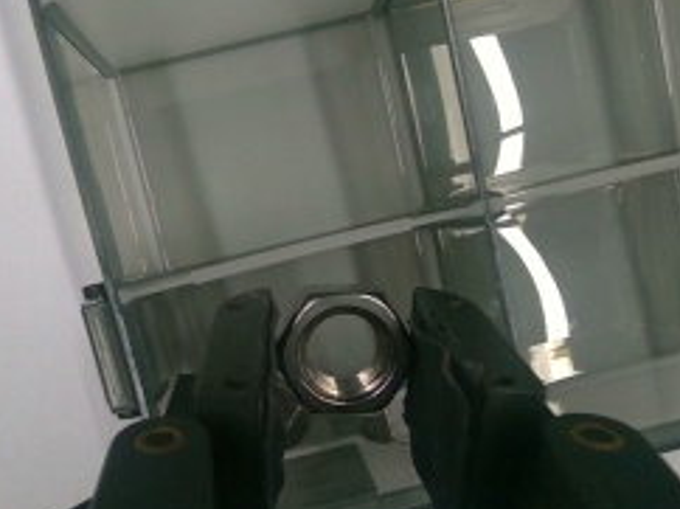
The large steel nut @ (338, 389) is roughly 2 cm across.
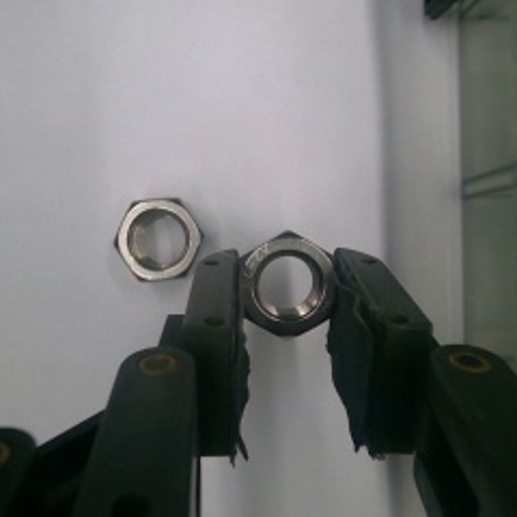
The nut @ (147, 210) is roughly 2 cm across.
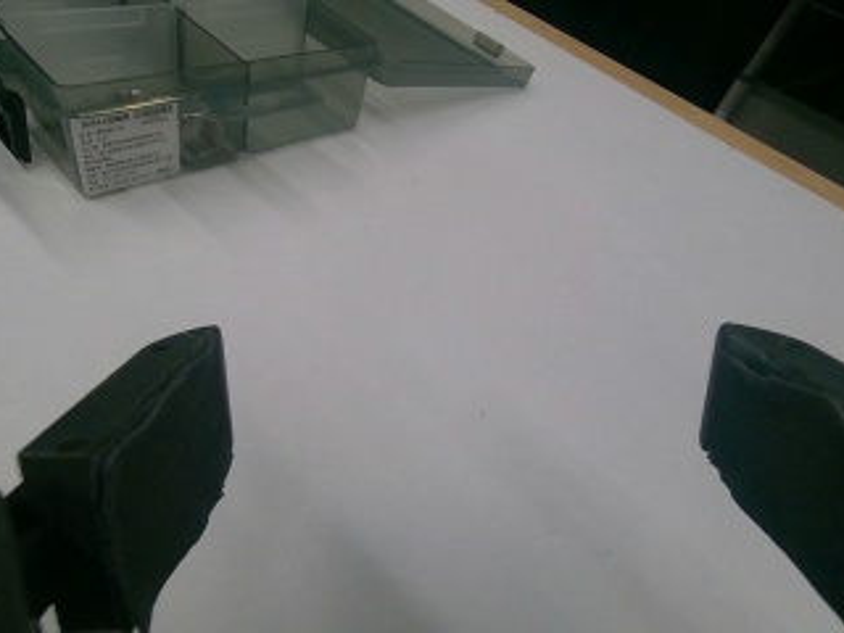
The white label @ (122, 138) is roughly 3 cm across.
